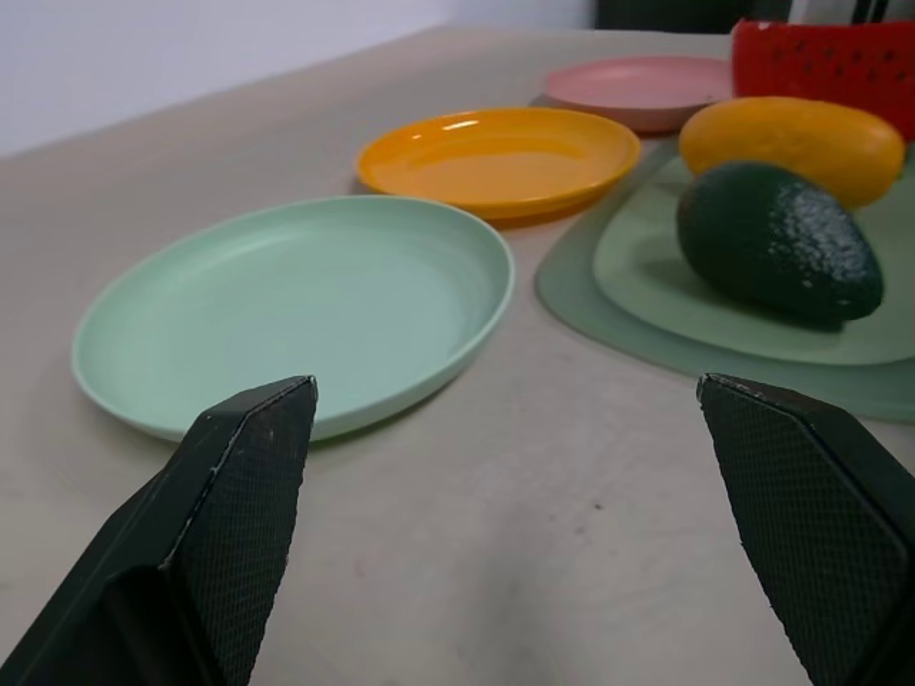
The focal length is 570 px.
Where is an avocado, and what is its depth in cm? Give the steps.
Position in the image: (764, 235)
Edge pixels: (762, 305), (804, 179)
Size in the image = sqrt((804 - 762)^2 + (305 - 179)^2) = 133 px
Actual size ≈ 5.1 cm
Distance = focal length * actual size / size in the image = 570 * 5.1 / 133 = 21.9 cm
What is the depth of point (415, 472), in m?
0.194
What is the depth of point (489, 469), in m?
0.193
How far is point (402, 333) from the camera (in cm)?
25.2
